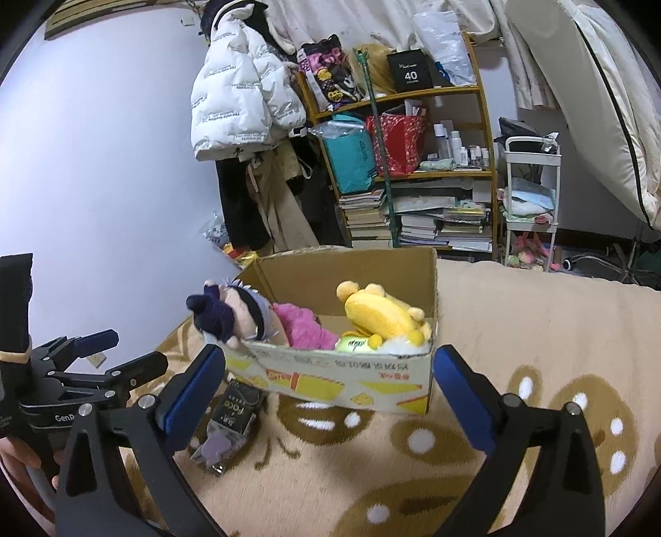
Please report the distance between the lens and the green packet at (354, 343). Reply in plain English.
The green packet at (354, 343) has a depth from the camera of 28.2cm.
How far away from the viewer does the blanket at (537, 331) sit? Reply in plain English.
The image puts the blanket at (537, 331) at a depth of 24.2cm.
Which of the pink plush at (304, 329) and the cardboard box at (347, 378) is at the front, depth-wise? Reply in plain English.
Looking at the pink plush at (304, 329) and the cardboard box at (347, 378), the camera sits closer to the cardboard box.
